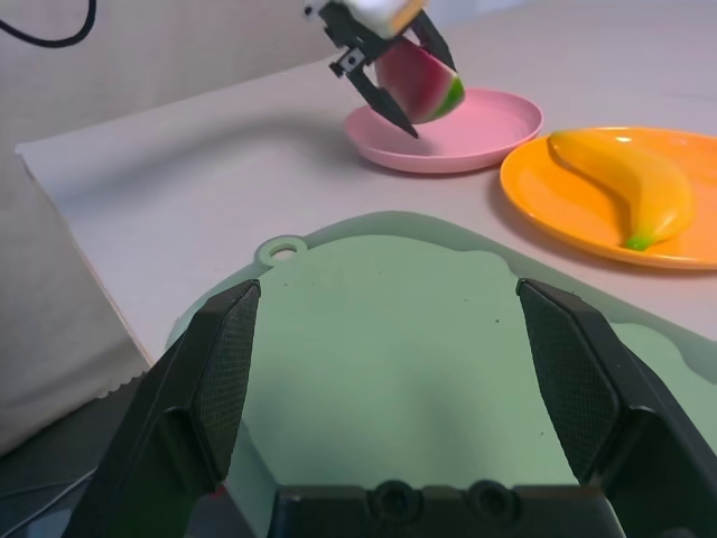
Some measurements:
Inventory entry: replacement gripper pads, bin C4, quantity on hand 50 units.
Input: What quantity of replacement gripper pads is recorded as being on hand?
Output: The recorded quantity on hand is 50 units.
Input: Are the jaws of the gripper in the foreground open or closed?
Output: The jaws of the foreground gripper are open.
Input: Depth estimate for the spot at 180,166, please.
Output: approx. 17.2 in
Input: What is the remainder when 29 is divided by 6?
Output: The remainder when 29 is divided by 6 is 5.
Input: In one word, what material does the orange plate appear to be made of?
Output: Plastic
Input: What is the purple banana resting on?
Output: The banana is yellow; it rests on an orange plate.
